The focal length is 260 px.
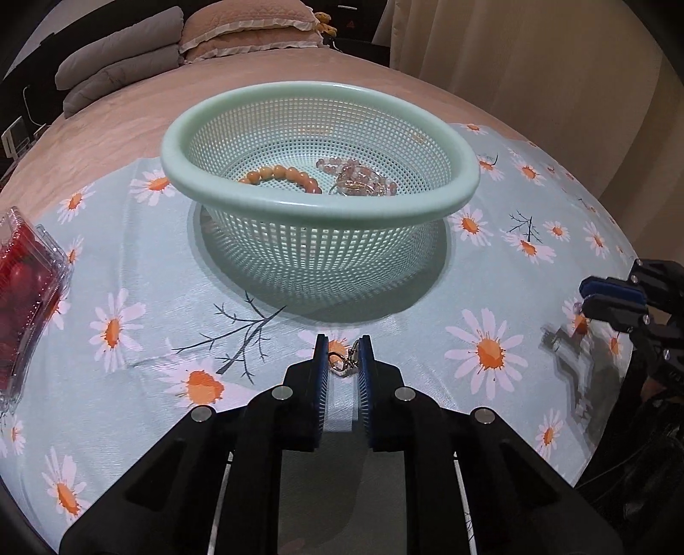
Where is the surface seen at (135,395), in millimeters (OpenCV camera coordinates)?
(-116, 66, 103)

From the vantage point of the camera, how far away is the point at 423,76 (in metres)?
1.129

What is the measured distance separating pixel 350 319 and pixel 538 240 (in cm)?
23.4

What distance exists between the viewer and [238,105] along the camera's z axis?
0.588 ft

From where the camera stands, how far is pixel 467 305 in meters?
0.173

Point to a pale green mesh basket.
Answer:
[427,207]

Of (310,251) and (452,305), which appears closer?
(310,251)

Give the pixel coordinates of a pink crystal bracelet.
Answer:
[357, 177]

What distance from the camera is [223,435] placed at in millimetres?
63

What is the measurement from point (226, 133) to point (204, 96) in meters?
0.313

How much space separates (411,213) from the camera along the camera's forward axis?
0.098 meters

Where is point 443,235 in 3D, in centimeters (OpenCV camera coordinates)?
(8.7, -3.7, 21.3)

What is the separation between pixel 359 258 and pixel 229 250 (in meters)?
0.089

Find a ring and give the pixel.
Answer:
(345, 363)

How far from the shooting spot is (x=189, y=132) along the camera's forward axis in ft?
0.438

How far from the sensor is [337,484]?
0.099 meters

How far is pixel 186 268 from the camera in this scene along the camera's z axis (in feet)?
0.507

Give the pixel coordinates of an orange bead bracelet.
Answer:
(281, 175)

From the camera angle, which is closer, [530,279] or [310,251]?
[310,251]

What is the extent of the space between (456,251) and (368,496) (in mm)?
189

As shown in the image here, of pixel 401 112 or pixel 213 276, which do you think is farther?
pixel 401 112
